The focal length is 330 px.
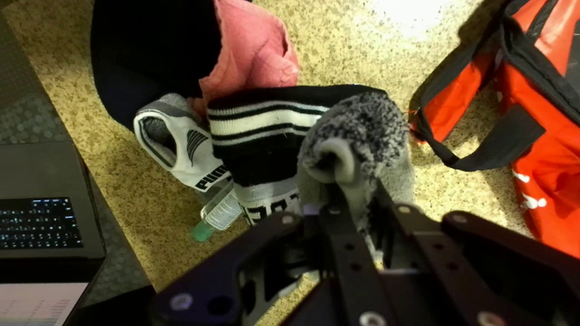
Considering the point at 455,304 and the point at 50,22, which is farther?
the point at 50,22

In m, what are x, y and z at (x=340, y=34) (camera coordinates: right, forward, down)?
(0.053, 0.365, -0.143)

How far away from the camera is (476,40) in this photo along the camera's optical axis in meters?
0.331

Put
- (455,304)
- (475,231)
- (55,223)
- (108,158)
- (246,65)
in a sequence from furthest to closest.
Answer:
1. (55,223)
2. (108,158)
3. (246,65)
4. (475,231)
5. (455,304)

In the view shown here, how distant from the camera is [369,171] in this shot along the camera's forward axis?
13.8 cm

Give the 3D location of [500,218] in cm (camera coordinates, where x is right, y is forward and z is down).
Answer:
(25.9, 41.4, 6.8)

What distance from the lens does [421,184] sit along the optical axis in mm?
409

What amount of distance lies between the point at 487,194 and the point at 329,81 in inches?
9.31

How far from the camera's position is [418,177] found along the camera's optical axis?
1.334ft

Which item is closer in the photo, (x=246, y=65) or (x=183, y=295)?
(x=183, y=295)

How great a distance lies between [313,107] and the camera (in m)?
0.361

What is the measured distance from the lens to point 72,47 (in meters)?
0.394

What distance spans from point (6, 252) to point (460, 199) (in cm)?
89.9

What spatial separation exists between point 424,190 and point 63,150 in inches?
25.42

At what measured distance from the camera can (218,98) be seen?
31.5cm

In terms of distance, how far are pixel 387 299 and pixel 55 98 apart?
1.572 feet

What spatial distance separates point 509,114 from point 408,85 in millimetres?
107

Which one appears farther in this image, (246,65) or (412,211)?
(246,65)

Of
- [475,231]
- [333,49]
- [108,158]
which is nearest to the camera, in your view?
[475,231]

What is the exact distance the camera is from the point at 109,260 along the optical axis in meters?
0.721

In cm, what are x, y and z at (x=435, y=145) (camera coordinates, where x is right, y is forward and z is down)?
(14.8, 34.5, -1.9)

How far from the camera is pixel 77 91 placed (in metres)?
0.411

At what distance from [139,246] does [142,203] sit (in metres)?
0.070
